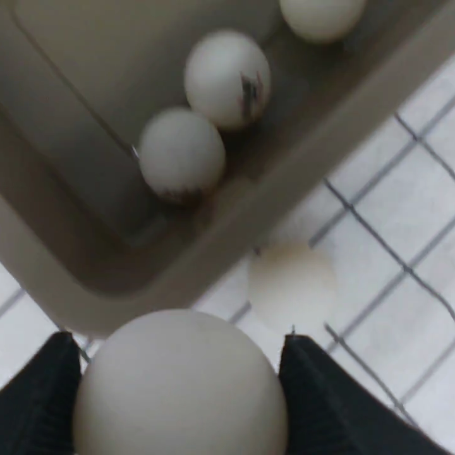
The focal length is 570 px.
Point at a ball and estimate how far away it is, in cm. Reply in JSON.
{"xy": [181, 392], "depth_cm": 9.6}
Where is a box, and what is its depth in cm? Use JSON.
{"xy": [98, 110], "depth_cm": 27.6}
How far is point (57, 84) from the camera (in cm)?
27.7
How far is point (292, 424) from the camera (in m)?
0.10
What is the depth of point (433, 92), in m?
0.28
